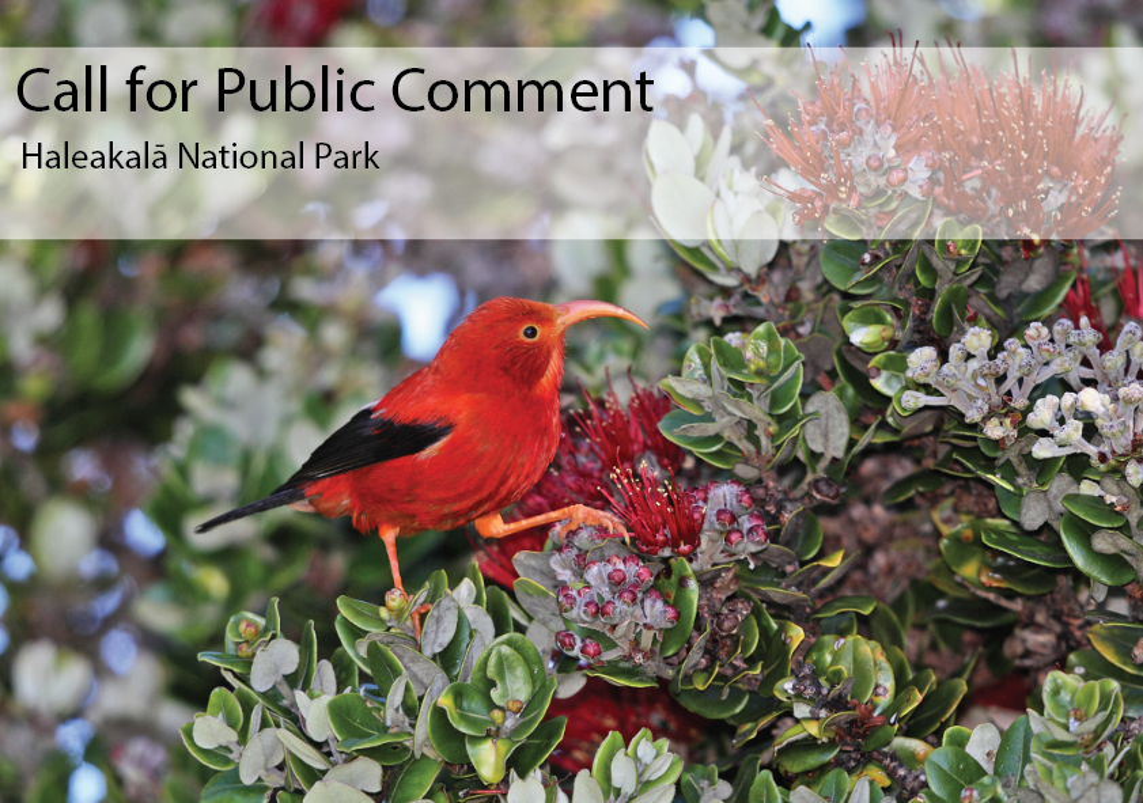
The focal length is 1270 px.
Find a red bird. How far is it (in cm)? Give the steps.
Location: (450, 436)
Edges: (197, 530), (629, 314)
Size in the image = sqrt((629 - 197)**2 + (530 - 314)**2) = 483 px
Actual size ~ 13.0 cm
Distance from the camera = focal length * actual size / size in the image = 1270 * 13.0 / 483 = 34.2 cm
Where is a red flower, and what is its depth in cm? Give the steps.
Location: (619, 718)
Edges: (549, 718), (696, 715)
Size in the image = sqrt((696 - 549)**2 + (718 - 715)**2) = 147 px
Actual size ~ 4.4 cm
Distance from the camera = focal length * actual size / size in the image = 1270 * 4.4 / 147 = 38.0 cm
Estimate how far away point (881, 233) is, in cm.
32.6
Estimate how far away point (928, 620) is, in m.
0.383
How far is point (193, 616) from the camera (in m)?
0.478
